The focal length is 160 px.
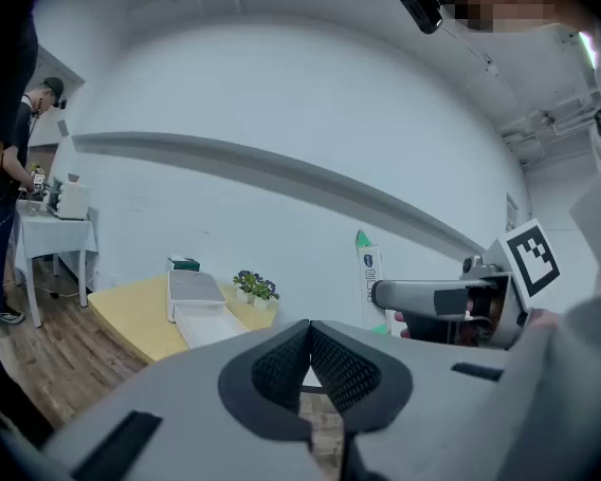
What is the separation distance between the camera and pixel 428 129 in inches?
30.46

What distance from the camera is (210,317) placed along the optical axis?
495 mm

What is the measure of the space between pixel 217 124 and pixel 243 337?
991 millimetres

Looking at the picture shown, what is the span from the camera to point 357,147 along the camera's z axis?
2.444 feet

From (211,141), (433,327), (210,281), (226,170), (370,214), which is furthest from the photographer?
(370,214)

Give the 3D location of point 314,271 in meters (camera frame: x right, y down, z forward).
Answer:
(0.083, 0.180, 0.916)

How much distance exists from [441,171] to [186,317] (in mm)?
1539

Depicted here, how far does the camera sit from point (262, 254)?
0.89 metres

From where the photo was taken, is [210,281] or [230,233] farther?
[230,233]

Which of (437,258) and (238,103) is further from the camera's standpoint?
(437,258)

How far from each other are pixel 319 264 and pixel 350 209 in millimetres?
379

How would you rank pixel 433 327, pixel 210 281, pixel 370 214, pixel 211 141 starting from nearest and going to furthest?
1. pixel 433 327
2. pixel 210 281
3. pixel 211 141
4. pixel 370 214

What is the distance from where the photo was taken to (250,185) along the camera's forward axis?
34.10 inches

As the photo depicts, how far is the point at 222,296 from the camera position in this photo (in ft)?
1.83

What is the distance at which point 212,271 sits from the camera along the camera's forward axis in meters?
0.87

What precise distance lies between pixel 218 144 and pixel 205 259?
653 mm

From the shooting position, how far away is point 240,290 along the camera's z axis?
70.8 cm

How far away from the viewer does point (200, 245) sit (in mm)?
858

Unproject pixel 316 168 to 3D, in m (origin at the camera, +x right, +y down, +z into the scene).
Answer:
(0.081, -0.363, 0.763)

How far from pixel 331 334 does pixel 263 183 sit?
2.968ft

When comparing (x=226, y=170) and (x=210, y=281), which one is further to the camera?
(x=226, y=170)

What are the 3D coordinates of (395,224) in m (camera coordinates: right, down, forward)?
(0.619, -0.107, 0.949)

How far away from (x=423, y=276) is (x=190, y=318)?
1.39m
